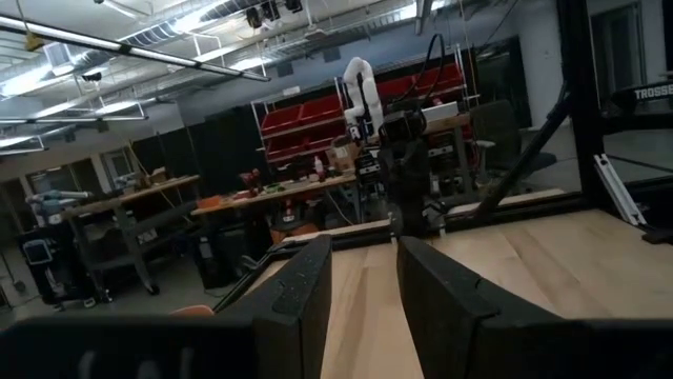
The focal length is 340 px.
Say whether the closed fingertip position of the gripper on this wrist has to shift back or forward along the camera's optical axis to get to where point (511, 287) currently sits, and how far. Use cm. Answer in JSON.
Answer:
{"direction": "forward", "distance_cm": 37.7}

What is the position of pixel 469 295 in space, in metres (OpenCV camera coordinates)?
(0.025, 0.020, 0.065)

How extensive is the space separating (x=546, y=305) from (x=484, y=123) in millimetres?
3094

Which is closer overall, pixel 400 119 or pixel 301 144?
pixel 400 119

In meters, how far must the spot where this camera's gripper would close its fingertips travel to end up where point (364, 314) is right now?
0.434

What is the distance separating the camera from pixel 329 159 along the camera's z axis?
3.267 metres

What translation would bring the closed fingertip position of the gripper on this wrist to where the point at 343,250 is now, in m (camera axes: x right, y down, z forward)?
(0.001, 0.118, 0.702)

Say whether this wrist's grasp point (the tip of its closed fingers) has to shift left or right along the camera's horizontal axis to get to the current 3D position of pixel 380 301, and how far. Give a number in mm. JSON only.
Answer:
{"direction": "right", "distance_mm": 55}

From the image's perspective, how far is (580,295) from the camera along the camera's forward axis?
1.414 feet

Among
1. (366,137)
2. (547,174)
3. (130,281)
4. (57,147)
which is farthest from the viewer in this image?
(57,147)

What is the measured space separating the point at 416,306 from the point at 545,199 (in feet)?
2.613

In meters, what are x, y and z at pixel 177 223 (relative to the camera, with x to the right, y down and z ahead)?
(-1.857, 0.359, 3.897)

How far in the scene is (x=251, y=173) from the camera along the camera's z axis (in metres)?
3.334

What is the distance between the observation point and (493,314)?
0.058 metres

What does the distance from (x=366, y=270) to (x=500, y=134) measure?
9.866 feet

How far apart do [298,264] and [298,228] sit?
9.380 ft

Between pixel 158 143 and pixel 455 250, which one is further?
pixel 158 143

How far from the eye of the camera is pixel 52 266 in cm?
332.7

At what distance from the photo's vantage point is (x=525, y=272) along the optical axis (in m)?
0.520

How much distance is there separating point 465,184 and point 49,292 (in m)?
4.139

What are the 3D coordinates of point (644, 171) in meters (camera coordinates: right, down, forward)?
(2.621, -0.183, 2.887)

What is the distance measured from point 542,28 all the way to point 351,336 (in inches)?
198.27

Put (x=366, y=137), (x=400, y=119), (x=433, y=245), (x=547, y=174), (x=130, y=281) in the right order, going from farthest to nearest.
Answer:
(x=130, y=281)
(x=547, y=174)
(x=366, y=137)
(x=433, y=245)
(x=400, y=119)

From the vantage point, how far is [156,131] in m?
4.910

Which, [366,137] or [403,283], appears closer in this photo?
[403,283]

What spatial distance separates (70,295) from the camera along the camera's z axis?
11.087ft

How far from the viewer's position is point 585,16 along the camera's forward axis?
0.595 m
